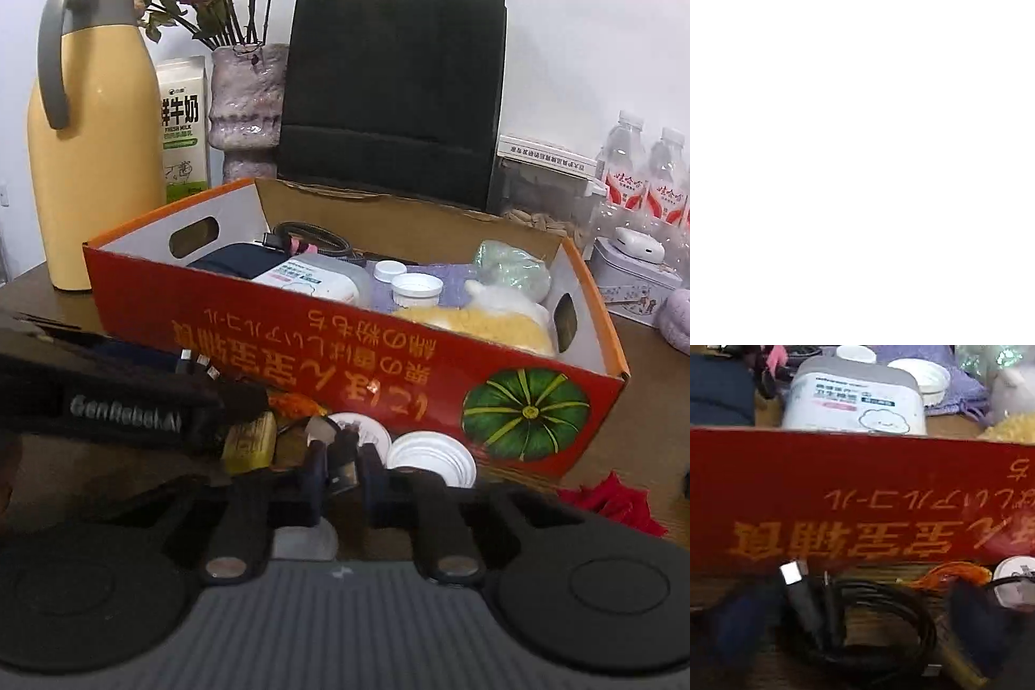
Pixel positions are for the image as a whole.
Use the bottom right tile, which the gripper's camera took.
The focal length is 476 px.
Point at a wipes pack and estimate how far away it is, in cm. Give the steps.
Location: (857, 400)
Edges: (789, 392), (921, 398)
Span in the image = sqrt((921 - 789)^2 + (398 - 392)^2) = 132 px
Real span ≈ 5.9 cm
Distance from the camera = focal length * real span / span in the image = 476 * 5.9 / 132 = 21.3 cm
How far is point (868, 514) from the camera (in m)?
0.161
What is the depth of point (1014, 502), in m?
0.174
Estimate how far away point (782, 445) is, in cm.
13.4
